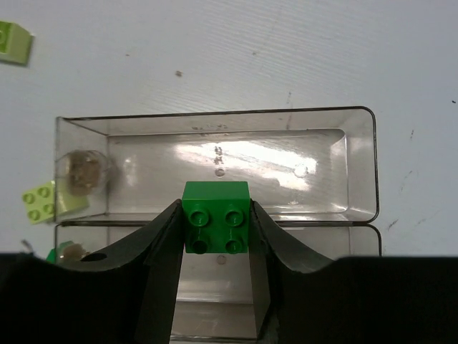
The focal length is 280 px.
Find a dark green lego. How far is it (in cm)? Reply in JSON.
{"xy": [215, 206], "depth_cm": 13.1}
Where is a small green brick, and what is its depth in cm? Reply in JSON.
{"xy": [15, 37], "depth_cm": 26.4}
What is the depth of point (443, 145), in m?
0.237
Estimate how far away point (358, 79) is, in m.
0.247
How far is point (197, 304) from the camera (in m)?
0.243
